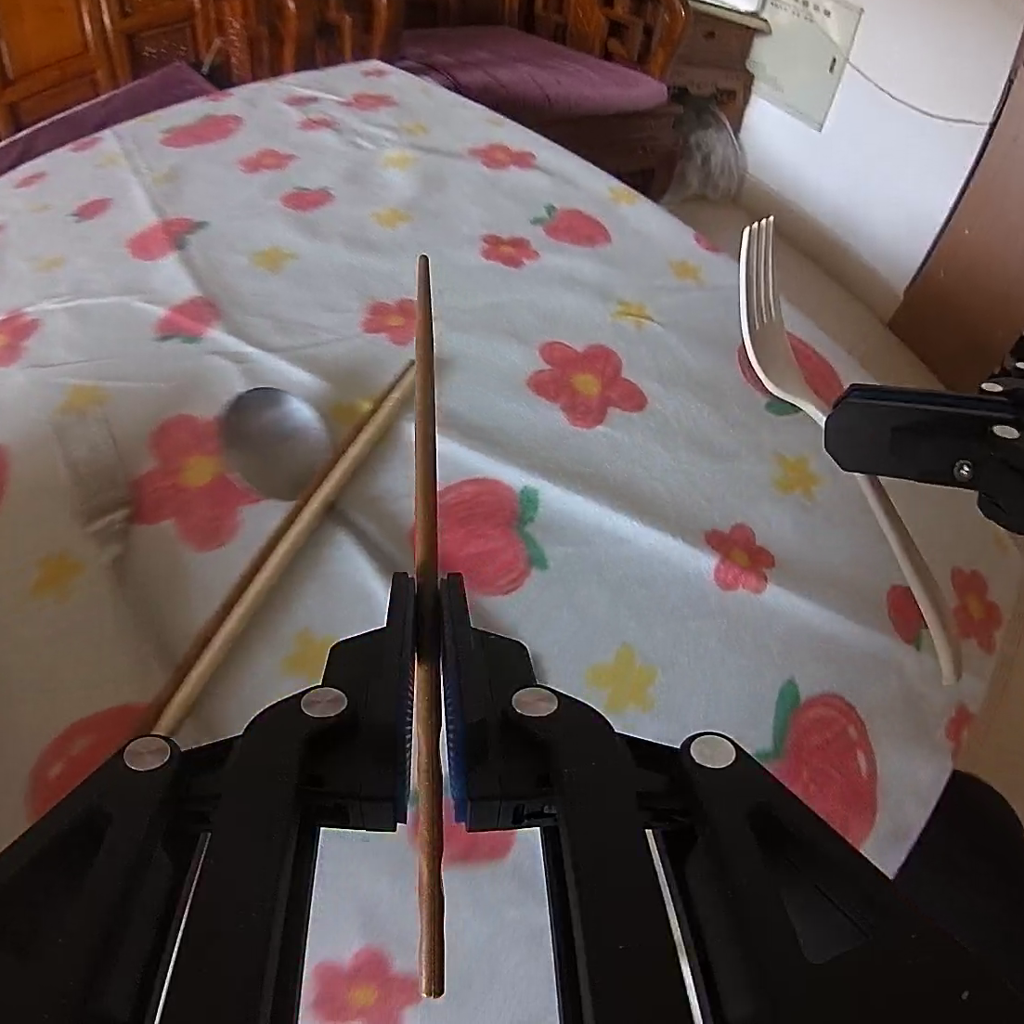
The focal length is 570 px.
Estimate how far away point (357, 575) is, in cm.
20.1
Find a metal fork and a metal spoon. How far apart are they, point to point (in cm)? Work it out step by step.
Metal fork: at (761, 313), depth ≈ 12.5 cm
Metal spoon: at (277, 439), depth ≈ 22.1 cm
Offset across the image ≈ 14.8 cm
Depth offset = 22.1 − 12.5 = 9.6 cm
Straight-line distance = √(offset across the image² + depth offset²) = √(14.8² + 9.6²) = 17.6 cm
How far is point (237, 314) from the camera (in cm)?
28.1
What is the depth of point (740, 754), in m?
0.06
